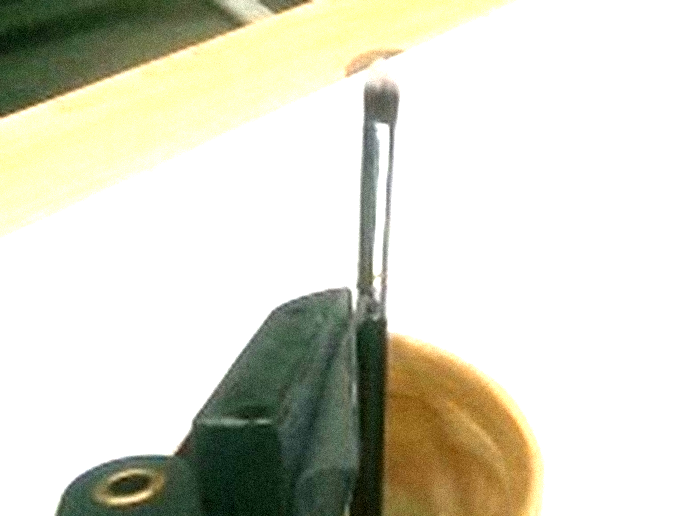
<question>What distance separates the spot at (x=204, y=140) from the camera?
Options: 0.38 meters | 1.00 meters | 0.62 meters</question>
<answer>0.38 meters</answer>
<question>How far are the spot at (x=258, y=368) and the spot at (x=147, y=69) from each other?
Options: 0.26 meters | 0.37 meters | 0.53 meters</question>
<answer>0.37 meters</answer>
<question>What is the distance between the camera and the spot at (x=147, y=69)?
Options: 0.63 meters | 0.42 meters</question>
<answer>0.42 meters</answer>
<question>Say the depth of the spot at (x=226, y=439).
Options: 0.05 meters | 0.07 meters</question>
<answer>0.07 meters</answer>
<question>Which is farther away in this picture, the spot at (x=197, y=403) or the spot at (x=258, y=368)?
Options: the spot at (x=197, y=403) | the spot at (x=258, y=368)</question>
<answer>the spot at (x=197, y=403)</answer>
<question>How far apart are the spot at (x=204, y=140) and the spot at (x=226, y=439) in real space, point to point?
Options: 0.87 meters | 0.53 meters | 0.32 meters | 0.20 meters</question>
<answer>0.32 meters</answer>
